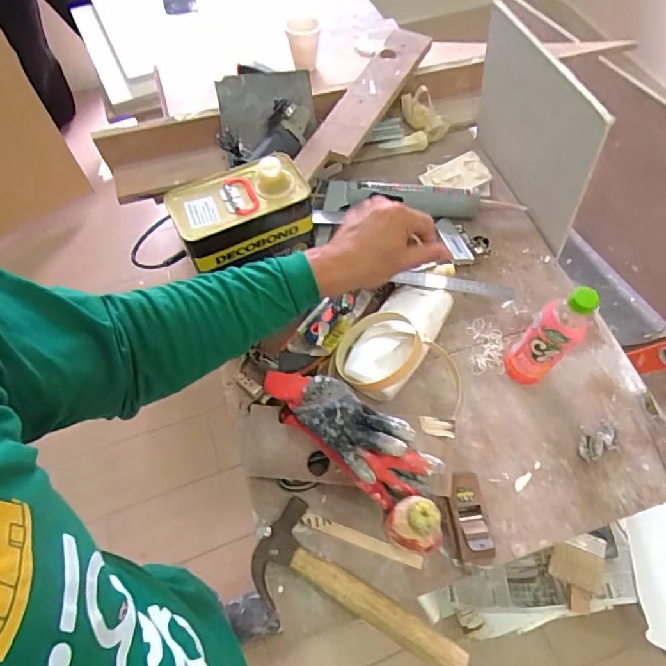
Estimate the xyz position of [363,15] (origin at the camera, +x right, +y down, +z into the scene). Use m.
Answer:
(0.099, -1.002, 1.553)

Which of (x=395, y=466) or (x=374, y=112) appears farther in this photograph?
(x=374, y=112)

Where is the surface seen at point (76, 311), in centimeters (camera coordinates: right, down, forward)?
(-19.1, -1.6, 37.1)

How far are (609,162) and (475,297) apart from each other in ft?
3.186

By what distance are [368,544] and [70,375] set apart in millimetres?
449

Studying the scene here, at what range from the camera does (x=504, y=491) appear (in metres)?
0.661

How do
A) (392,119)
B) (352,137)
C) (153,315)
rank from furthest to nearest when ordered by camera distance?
(392,119) > (352,137) > (153,315)

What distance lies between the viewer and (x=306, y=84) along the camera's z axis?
929 mm

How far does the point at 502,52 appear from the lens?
0.849m

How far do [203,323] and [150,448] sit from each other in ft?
4.025

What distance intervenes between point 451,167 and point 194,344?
2.285 feet

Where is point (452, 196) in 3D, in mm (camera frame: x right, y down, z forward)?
(216, -245, 871)

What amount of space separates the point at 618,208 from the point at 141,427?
5.552ft

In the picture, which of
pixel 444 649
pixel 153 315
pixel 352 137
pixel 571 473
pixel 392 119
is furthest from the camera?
pixel 392 119

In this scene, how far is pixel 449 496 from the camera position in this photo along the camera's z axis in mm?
609

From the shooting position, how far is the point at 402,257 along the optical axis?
0.510 metres

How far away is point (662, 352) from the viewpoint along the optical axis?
1059 millimetres

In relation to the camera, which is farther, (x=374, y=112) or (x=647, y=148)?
(x=647, y=148)

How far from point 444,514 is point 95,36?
1.510 m

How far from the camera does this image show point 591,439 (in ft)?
2.217

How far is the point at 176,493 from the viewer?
4.741ft

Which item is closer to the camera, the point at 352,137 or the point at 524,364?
the point at 524,364

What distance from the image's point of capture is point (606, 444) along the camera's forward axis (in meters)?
0.674
